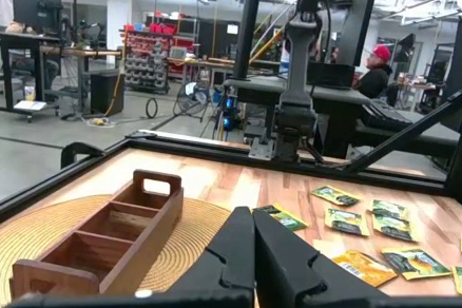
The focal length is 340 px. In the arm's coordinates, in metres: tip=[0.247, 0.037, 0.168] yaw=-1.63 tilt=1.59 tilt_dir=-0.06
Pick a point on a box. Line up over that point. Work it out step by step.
Box: at (104, 239)
Where the gripper would land: below the picture
Offset right in the picture: about -0.118 m
Offset up in the picture: about 0.209 m
Picture right, in the arm's axes = (cos(yaw), sin(yaw)) = (cos(-1.63), sin(-1.63)) = (-0.059, -0.998)
Picture up, in the arm's axes = (-sin(yaw), cos(yaw)) = (0.998, -0.059)
Move = offset right * picture right + offset up * picture up = -0.118 * (-0.059, -0.998) + 0.209 * (0.998, -0.059) = (0.216, 0.105) m
New position = tip + move = (0.247, 0.037) + (0.216, 0.105) = (0.463, 0.142) m
Distance to move = sqrt(0.216^2 + 0.105^2) = 0.240 m
Lined up before the move (within 0.02 m)? 0.240 >= 0.02, so no
